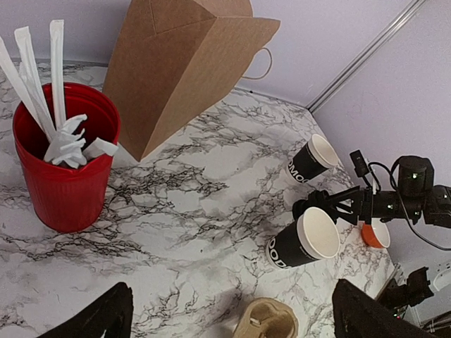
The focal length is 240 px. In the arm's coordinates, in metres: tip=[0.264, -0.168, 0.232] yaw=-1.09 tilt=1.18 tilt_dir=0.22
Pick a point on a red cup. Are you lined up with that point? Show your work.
Red cup: pixel (68, 196)
Going straight down, the gripper lands at: (136, 314)
Gap right in the image ~ -0.101 m
Gap up in the image ~ 0.083 m
Image right, in the arm's axes = (cos(yaw), sin(yaw)) = (cos(-1.09), sin(-1.09)) = (0.462, -0.887)
Image up, in the arm's axes = (-sin(yaw), cos(yaw)) = (0.887, 0.462)
Move = gap right * image right + gap up * image up = -0.101 * (0.462, -0.887) + 0.083 * (0.887, 0.462) = (0.027, 0.128) m
New position = tip + move = (0.264, -0.168) + (0.027, 0.128) = (0.291, -0.040) m
Length of the move = sqrt(0.027**2 + 0.128**2) = 0.131 m
Lined up (within 0.02 m)? 0.131 >= 0.02, so no
